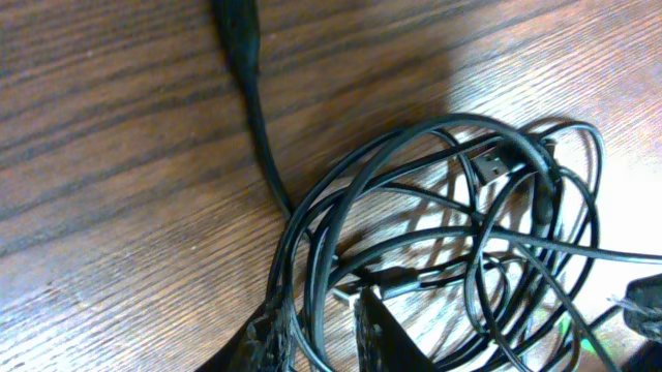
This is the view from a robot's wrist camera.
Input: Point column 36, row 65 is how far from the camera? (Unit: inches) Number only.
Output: 3
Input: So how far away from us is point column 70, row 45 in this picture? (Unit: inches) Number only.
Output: 3
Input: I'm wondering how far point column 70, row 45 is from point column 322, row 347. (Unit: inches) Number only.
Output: 4
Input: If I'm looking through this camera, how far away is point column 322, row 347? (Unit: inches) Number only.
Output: 5
